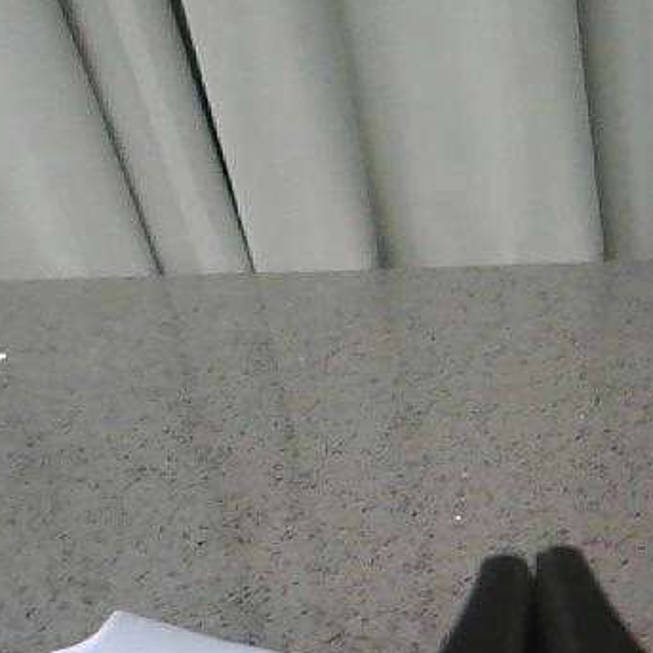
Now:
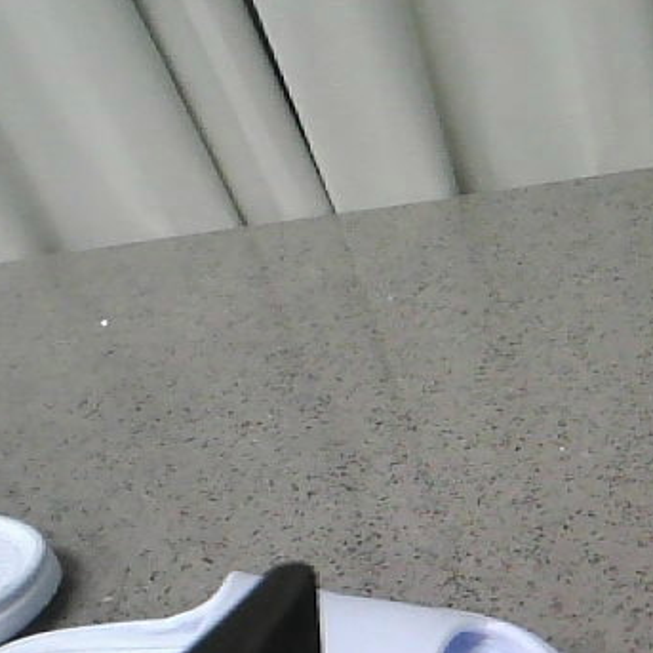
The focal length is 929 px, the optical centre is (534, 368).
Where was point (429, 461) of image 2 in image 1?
[325, 520]
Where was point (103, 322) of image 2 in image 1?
[2, 355]
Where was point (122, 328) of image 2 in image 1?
[21, 363]
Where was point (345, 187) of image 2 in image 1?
[267, 248]
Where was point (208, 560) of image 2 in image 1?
[88, 601]
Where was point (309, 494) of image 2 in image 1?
[200, 543]
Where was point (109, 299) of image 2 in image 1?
[10, 333]
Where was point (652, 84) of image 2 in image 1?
[573, 186]
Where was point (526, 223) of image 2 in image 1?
[443, 301]
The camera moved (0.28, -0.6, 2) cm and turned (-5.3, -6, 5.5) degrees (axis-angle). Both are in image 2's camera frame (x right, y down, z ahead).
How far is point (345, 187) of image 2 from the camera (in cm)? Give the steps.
Match in image 1: (267, 248)
Lens distortion: small
Corrected for the turn = (267, 248) rotated by (5.3, 6, -5.5) degrees = (352, 185)
Parallax in x = 352 - 345 = 7 px, too small to triangulate
Depth ≈ 67.6 cm
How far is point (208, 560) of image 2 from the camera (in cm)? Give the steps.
Match in image 1: (88, 601)
Lens distortion: small
Corrected for the turn = (88, 601) rotated by (5.3, 6, -5.5) degrees = (228, 538)
Parallax in y = 538 - 560 = -22 px
Pixels from centre = 538 - 368 = 170 px
Depth = (focal length × move down - pixels from centre × move ahead) / parallax = (929 × (-0.6) - 170 × 2) / (-22) = (-557.4 - 340) / (-22) = -897.4 / (-22) = 40.8 cm
